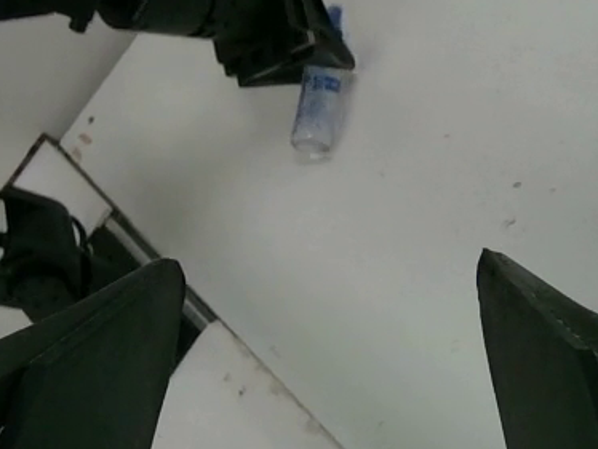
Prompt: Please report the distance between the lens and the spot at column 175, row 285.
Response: 5.7 inches

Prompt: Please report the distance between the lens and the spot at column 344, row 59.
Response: 19.5 inches

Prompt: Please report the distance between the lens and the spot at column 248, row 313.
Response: 19.7 inches

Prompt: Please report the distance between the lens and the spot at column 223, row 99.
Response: 24.3 inches

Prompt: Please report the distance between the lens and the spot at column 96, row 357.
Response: 4.1 inches

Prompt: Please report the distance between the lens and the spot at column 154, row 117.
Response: 26.5 inches

